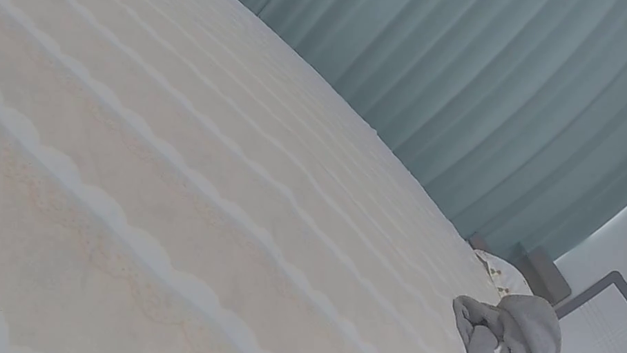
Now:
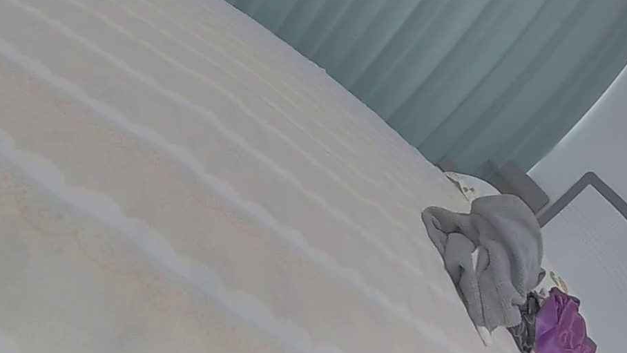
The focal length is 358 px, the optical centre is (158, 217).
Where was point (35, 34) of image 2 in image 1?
[136, 84]
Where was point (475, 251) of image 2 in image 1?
[498, 347]
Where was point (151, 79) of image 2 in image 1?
[237, 146]
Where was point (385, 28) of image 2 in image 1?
[440, 97]
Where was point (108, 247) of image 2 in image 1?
[207, 339]
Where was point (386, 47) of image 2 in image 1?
[437, 115]
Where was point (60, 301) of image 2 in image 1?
out of view
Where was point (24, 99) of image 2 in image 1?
[131, 163]
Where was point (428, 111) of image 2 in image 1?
[468, 184]
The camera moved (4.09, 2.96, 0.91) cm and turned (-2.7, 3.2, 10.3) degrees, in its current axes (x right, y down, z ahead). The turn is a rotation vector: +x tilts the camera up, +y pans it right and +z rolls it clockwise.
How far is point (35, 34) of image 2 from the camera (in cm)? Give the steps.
In image 1: (136, 84)
Lens distortion: too large to triangulate
Estimated depth: about 23.5 cm
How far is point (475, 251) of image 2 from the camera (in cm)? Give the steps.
In image 1: (498, 347)
Lens distortion: too large to triangulate
Estimated depth: about 34.5 cm
